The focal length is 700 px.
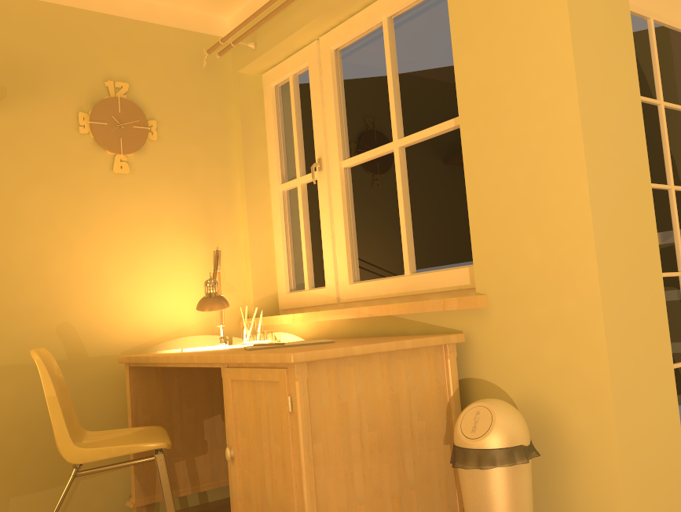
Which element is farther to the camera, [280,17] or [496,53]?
[280,17]

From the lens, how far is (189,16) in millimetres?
3525

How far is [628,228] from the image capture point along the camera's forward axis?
205cm

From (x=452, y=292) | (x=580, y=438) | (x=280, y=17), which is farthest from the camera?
(x=280, y=17)

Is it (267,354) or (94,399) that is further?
(94,399)

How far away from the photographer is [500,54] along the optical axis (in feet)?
7.20

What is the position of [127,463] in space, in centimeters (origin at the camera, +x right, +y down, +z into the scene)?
(-70, 68, 232)

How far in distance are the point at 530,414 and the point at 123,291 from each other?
6.24 ft

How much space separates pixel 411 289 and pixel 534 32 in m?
1.08

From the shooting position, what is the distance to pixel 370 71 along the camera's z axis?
2.96 meters

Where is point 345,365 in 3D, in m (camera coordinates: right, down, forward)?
(0.01, 0.32, 2.04)

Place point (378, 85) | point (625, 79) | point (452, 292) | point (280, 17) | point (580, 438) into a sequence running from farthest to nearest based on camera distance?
point (280, 17)
point (378, 85)
point (452, 292)
point (625, 79)
point (580, 438)

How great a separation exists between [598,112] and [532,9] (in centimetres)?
38

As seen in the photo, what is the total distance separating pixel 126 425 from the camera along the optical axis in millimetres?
3097

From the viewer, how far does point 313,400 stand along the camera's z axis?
1965mm

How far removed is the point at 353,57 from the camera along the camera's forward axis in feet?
10.0

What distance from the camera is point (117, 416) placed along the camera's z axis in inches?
121

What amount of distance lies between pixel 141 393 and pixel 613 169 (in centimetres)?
208

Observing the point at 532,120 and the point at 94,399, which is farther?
the point at 94,399

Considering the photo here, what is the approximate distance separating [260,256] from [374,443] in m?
1.65

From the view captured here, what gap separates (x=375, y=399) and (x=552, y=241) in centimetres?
71

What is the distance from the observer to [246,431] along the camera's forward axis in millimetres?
2145

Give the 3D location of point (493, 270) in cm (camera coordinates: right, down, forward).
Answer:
(49, 5, 223)
